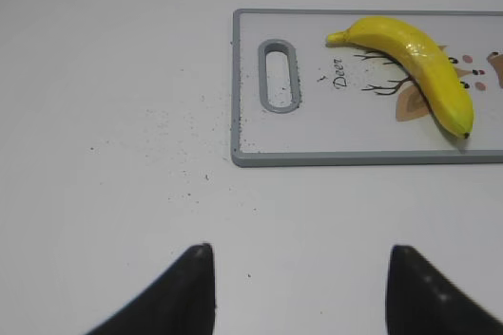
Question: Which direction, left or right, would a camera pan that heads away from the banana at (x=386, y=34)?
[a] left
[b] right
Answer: a

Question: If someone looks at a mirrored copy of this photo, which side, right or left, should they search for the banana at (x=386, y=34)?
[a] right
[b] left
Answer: b

